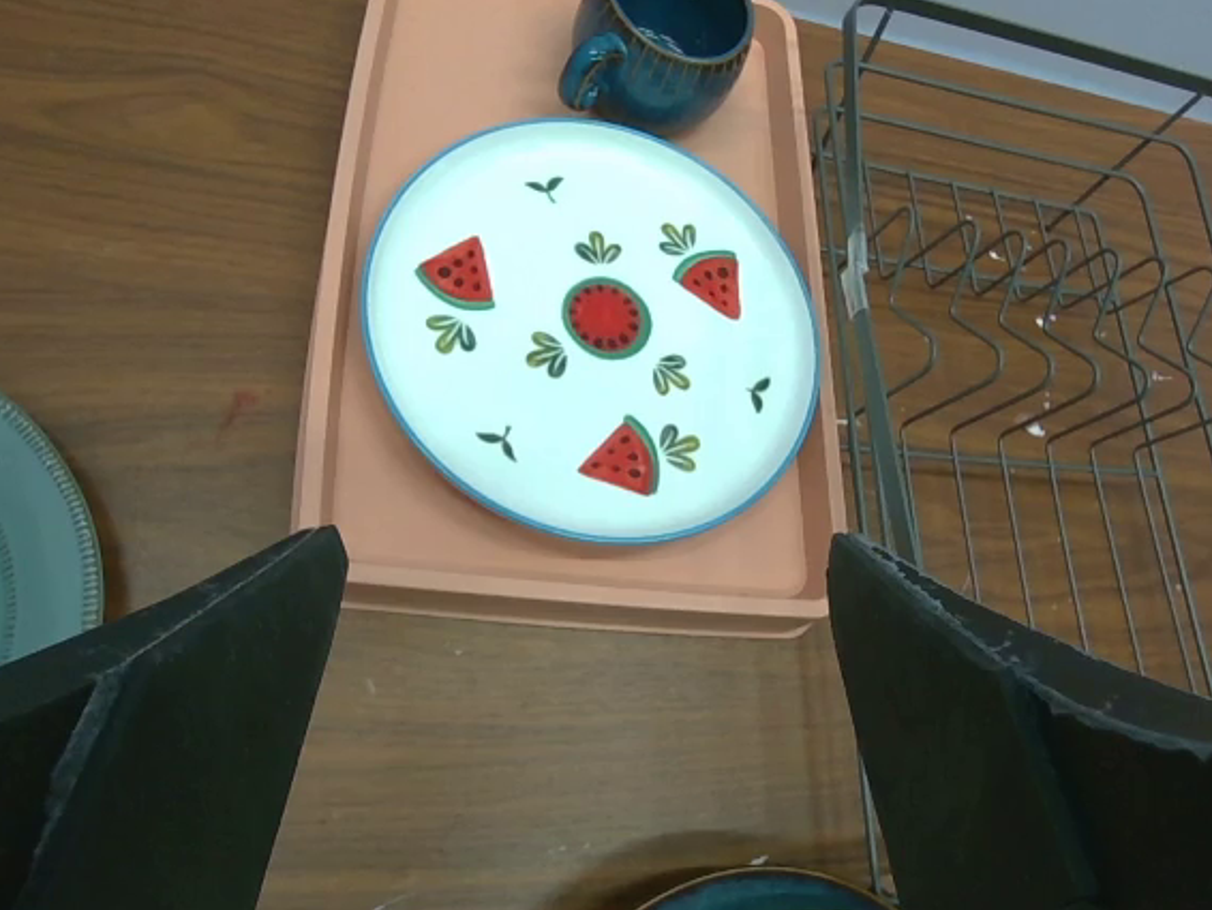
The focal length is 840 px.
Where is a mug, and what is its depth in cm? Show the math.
Position in the image: (664, 18)
Opposite edges: (581, 8), (745, 59)
Size in the image = √((745 - 581)² + (59 - 8)²) = 172 px
Actual size ≈ 8.1 cm
Distance = focal length · actual size / size in the image = 840 · 8.1 / 172 = 39.6 cm
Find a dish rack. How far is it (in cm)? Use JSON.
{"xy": [1065, 431], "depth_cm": 47.5}
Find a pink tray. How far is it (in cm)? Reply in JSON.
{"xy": [465, 46], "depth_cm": 42.0}
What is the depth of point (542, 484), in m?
0.34
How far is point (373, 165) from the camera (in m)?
0.38
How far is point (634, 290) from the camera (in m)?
0.39
